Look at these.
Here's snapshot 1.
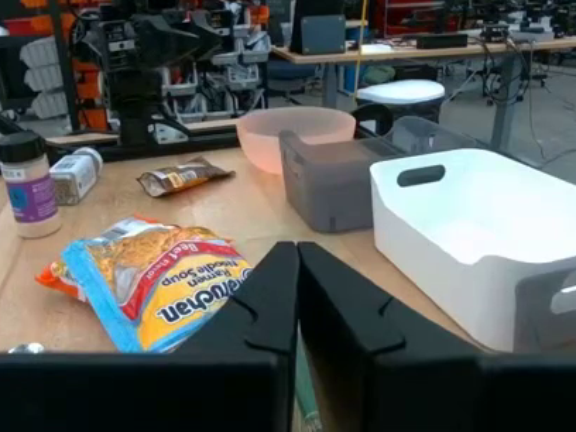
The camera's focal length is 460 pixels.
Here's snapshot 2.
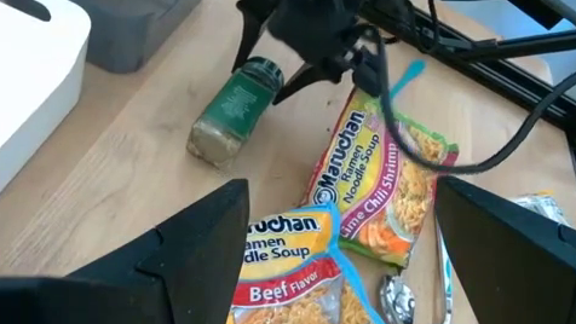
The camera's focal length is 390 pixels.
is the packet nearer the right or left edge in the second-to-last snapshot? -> Left.
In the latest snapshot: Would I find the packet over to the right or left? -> Right.
